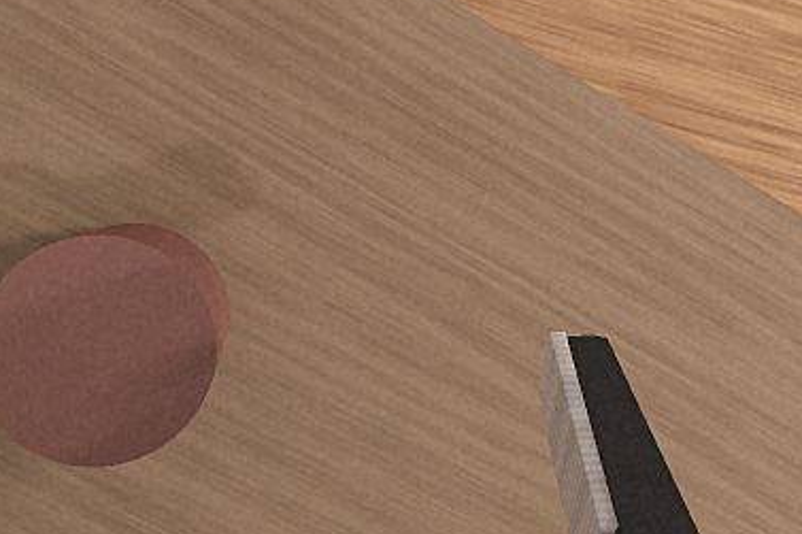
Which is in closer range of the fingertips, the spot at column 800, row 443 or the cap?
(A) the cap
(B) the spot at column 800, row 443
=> (A) the cap
